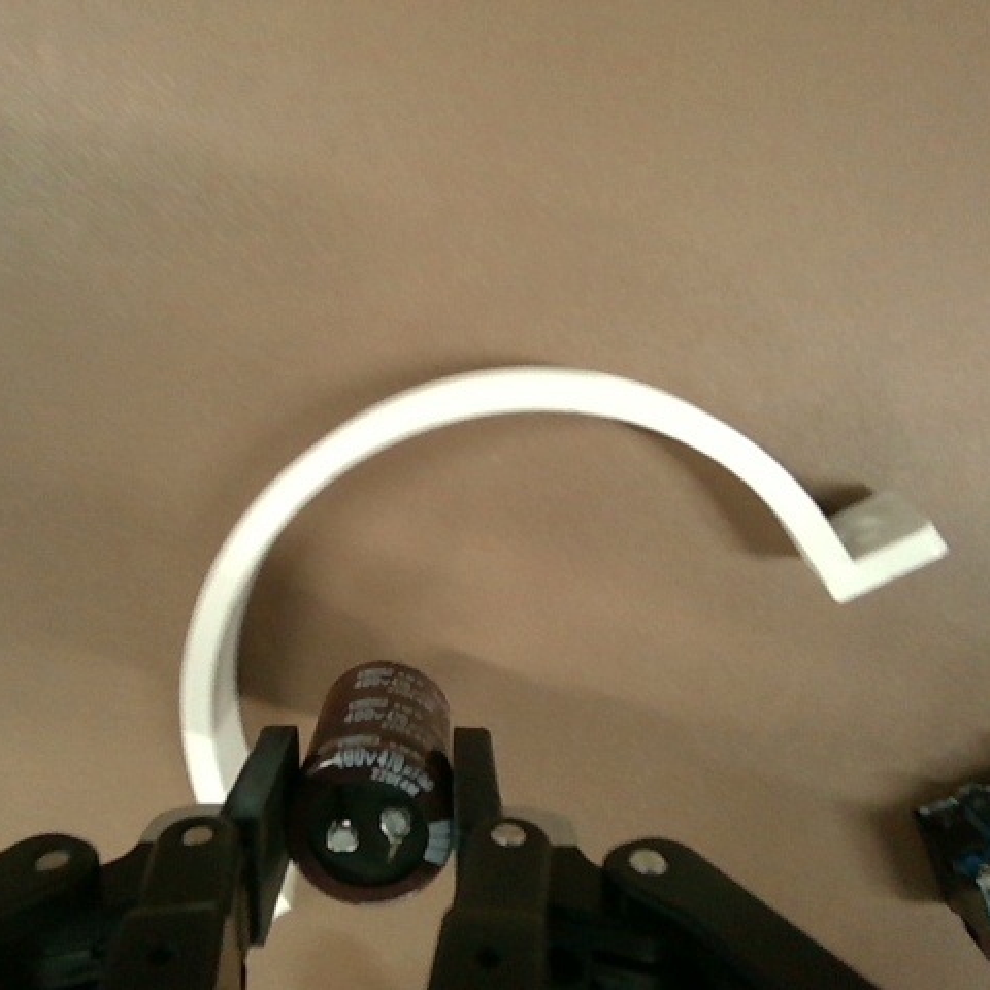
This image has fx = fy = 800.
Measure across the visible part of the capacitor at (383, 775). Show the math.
Actual size ≈ 4.7 cm
Endpoints: (356, 891), (410, 666)
Apparent size = sqrt((410 - 356)^2 + (891 - 666)^2) = 231 px
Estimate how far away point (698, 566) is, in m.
0.196
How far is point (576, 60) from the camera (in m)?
0.171
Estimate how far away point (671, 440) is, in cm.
18.9
